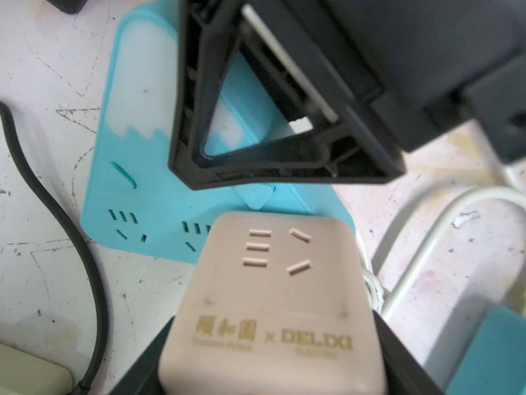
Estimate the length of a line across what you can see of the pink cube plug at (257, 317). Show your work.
Actual size ≈ 5.1 cm
Edges: (175, 317), (372, 317)
Size in the image = 372 - 175 = 197 px
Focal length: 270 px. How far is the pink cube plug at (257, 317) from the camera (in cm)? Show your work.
Depth = focal length * actual size / size in the image = 270 * 5.1 / 197 = 7.0 cm
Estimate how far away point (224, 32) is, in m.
0.06
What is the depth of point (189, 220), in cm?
12.9
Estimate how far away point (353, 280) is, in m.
0.08
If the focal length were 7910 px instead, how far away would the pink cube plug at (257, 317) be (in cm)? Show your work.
Depth = focal length * actual size / size in the image = 7910 * 5.1 / 197 = 204.8 cm
